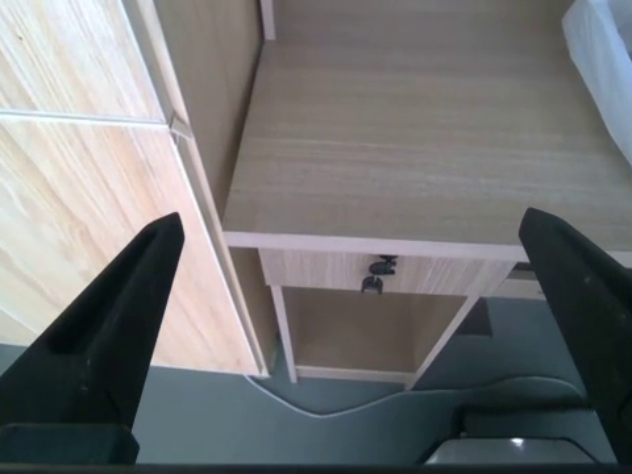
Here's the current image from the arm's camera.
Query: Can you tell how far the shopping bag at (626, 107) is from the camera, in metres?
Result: 0.455 metres.
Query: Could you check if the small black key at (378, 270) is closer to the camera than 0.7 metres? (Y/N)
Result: Y
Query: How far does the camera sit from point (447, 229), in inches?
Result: Its depth is about 17.8 inches.
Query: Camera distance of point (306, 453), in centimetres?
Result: 100.0 centimetres, roughly.
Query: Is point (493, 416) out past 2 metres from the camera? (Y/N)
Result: N
